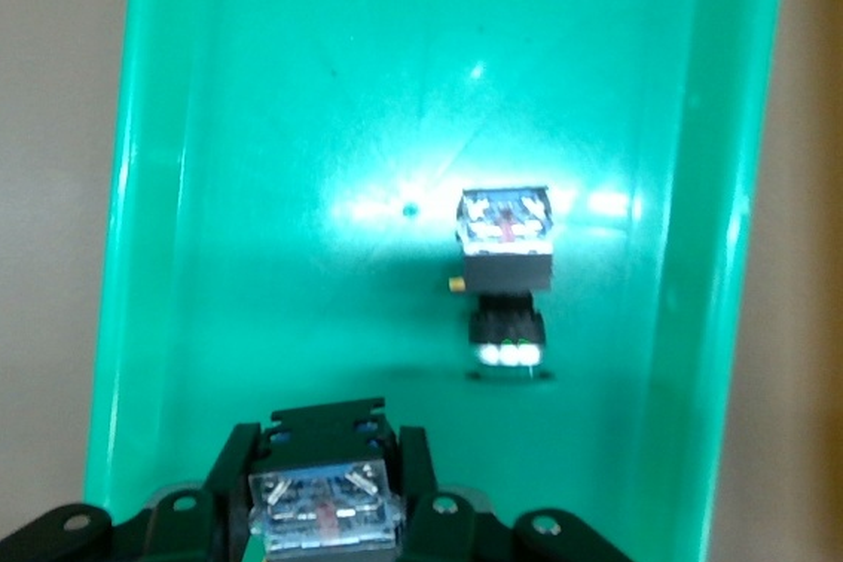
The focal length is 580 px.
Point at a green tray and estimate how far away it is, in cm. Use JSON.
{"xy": [262, 116], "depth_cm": 25.6}
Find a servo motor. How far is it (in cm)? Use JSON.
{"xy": [506, 266], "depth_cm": 21.5}
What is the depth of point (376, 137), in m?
0.250
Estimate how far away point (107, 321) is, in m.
0.240
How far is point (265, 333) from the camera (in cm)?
25.9
